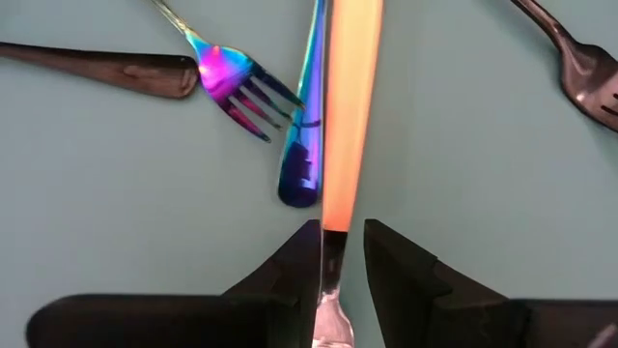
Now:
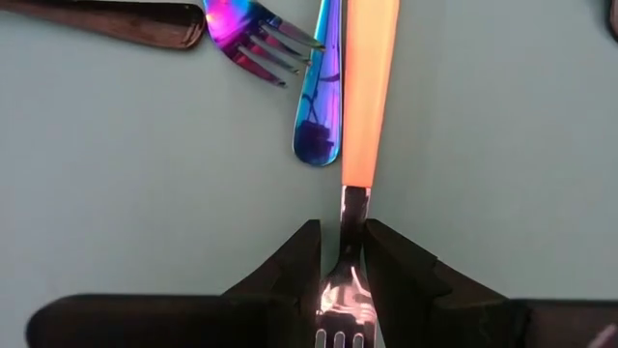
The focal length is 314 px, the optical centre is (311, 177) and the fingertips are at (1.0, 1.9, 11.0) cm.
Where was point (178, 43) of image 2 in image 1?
[173, 92]
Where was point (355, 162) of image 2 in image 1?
[335, 203]
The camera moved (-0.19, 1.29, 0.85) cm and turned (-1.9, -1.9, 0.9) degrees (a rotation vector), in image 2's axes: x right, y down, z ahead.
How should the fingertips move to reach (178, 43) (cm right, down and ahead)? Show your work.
In image 1: (173, 92)
Lens distortion: small
With the camera's turn undone = (173, 92) rotated by (1.9, 1.9, -0.9) degrees = (183, 84)
Shift in y = 84 - 43 = 41 px
Pixels from centre = 84 - 177 = -93 px
Depth = (focal length * move down - pixels from centre * move ahead) / shift = (314 * 1.29 - (-93) * 0.85) / 41 = (405.06 - (-79.05)) / 41 = 484.11 / 41 = 11.8 cm
Right of the camera = (x - centre x) * depth / focal length = (178 - 311) * 11.8 / 314 = -5.0 cm
Down from the camera = (y - centre y) * depth / focal length = (43 - 177) * 11.8 / 314 = -5.0 cm
Offset = (right, down, depth) - fingertips = (-5.0, -5.0, 11.8) - (1.0, 1.9, 11.0) = (-6.0, -6.9, 0.8) cm
Between the fingers? no
